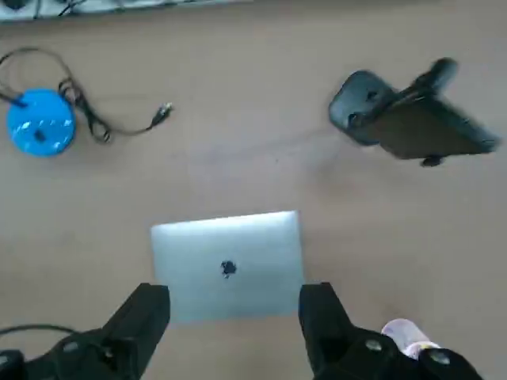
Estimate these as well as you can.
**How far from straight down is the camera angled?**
3 degrees

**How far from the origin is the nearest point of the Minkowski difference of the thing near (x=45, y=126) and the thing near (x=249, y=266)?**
24.3 cm

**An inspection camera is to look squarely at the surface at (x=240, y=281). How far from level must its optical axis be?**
89 degrees

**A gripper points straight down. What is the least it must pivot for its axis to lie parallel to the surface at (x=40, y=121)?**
88 degrees

